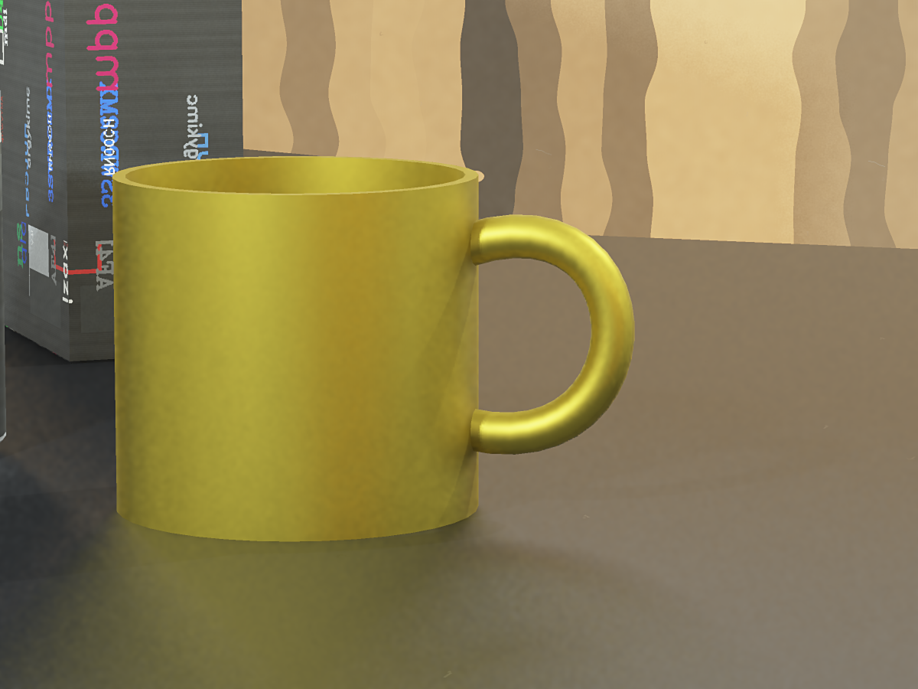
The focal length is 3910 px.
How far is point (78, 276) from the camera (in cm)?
112.1
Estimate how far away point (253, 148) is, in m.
1.828
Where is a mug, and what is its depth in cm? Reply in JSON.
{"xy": [325, 345], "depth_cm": 86.5}
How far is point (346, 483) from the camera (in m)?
0.870
